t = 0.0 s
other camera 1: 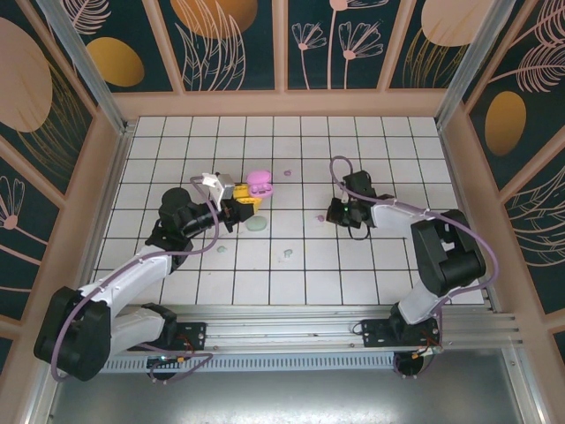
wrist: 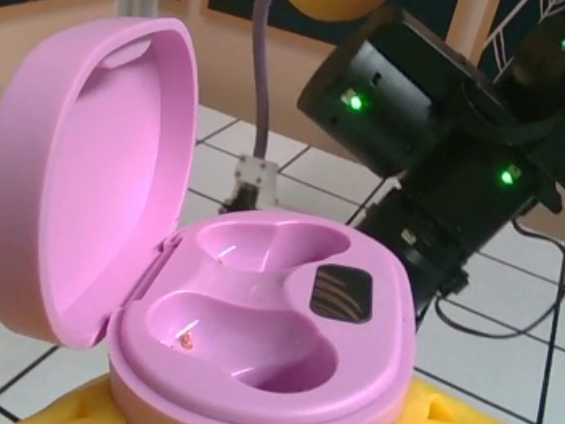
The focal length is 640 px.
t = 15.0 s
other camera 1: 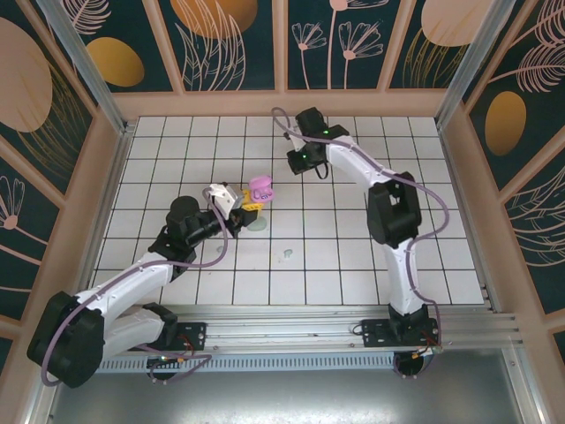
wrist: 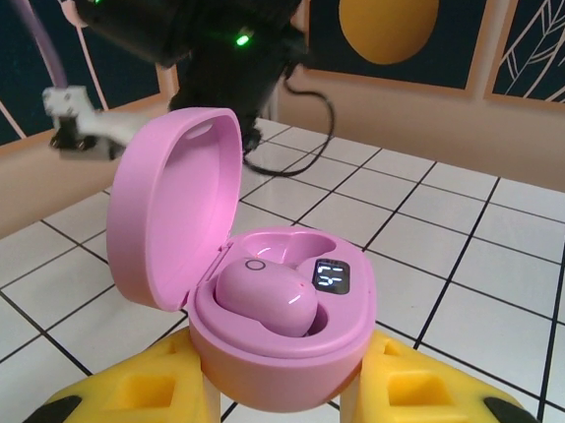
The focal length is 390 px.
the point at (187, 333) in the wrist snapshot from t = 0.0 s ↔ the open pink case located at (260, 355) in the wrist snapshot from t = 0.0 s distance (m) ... 0.011
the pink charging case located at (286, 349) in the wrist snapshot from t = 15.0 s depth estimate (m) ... 0.066
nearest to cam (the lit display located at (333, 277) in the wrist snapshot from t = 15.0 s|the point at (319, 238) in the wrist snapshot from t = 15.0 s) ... lit display located at (333, 277) in the wrist snapshot from t = 15.0 s
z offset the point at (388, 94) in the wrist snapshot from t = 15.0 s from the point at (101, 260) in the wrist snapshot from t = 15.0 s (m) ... 0.280
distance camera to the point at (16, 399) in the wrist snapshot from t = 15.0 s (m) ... 0.312
